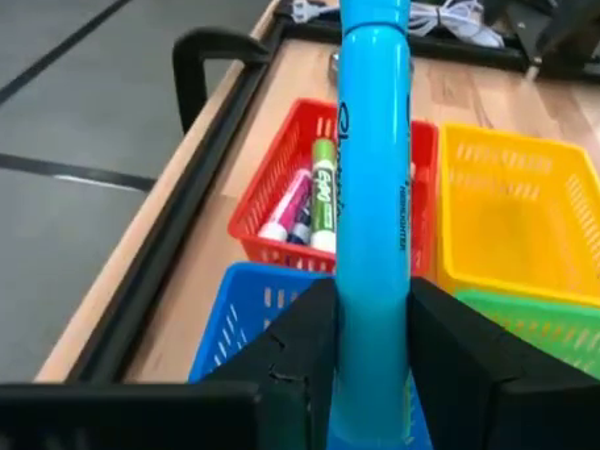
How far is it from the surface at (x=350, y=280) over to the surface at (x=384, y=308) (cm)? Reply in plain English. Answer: The direct distance between the surface at (x=350, y=280) and the surface at (x=384, y=308) works out to 0.9 cm.
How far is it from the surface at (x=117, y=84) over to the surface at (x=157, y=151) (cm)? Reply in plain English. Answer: The direct distance between the surface at (x=117, y=84) and the surface at (x=157, y=151) works out to 58.1 cm.
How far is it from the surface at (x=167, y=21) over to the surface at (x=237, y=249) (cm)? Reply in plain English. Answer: The direct distance between the surface at (x=167, y=21) and the surface at (x=237, y=249) works out to 265.6 cm.
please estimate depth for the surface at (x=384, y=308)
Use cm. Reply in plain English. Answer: Looking through the camera, the surface at (x=384, y=308) is about 9.0 cm away.
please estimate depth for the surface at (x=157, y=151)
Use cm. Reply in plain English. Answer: From where the picture was taken, the surface at (x=157, y=151) is about 171.7 cm away.
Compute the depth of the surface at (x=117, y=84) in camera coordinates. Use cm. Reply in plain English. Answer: The depth of the surface at (x=117, y=84) is 205.7 cm.
